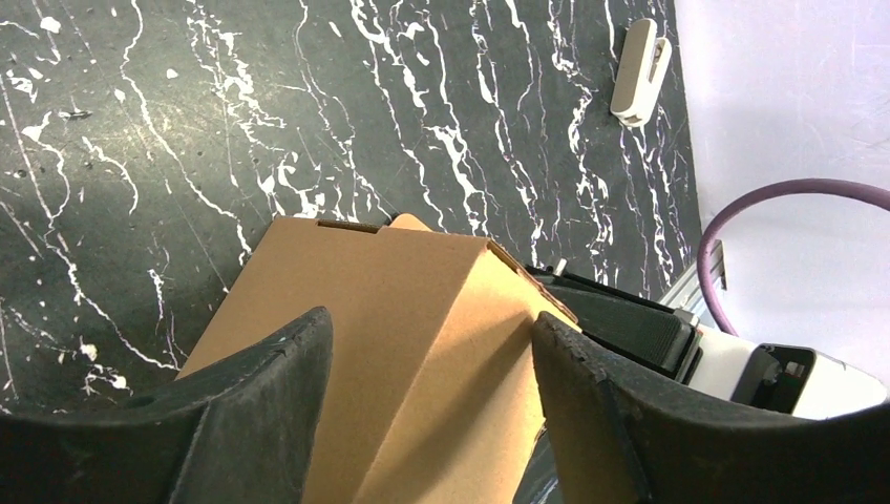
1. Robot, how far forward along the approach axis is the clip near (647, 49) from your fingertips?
37.8 cm
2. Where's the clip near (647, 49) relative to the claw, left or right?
right
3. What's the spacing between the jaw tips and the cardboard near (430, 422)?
3.5 cm
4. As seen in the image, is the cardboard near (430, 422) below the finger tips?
yes
